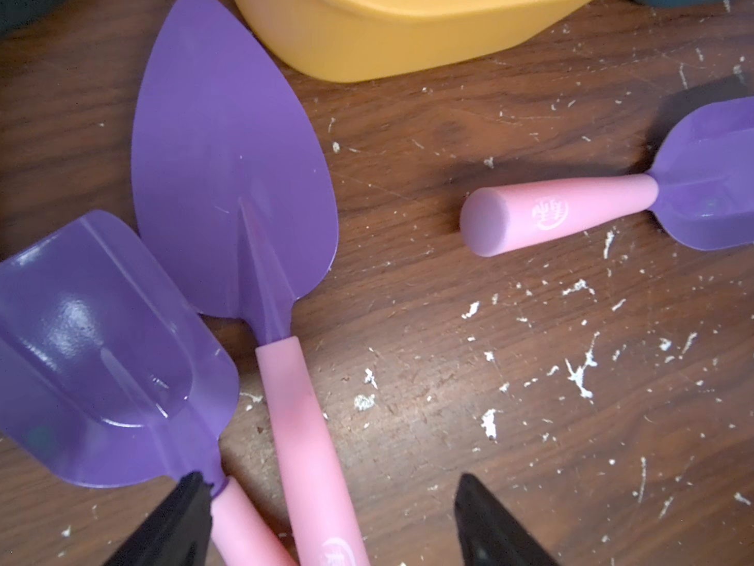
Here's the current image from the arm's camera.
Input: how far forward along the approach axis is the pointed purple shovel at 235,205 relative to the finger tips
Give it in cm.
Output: 6.5 centimeters
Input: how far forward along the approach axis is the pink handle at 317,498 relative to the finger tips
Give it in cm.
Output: 1.5 centimeters
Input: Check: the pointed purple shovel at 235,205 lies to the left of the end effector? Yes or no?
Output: Yes
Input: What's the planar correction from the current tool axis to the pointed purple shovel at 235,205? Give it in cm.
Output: 3.4 centimeters to the left, 5.3 centimeters up
